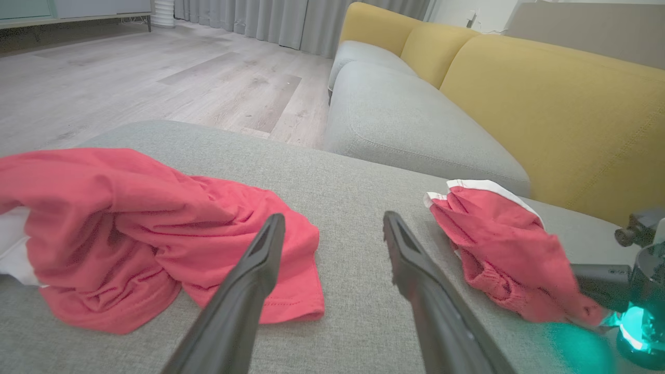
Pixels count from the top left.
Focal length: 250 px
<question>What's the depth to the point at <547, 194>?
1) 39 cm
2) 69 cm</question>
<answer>2)</answer>
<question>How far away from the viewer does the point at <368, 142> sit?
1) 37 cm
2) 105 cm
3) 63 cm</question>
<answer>3)</answer>
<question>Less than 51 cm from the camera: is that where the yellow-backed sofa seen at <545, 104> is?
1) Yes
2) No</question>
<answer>2)</answer>
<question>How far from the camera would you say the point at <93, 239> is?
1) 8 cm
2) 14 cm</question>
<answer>2)</answer>
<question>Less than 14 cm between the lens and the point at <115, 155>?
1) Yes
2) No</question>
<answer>2)</answer>
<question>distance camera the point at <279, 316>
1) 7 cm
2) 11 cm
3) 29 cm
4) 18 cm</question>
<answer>4)</answer>
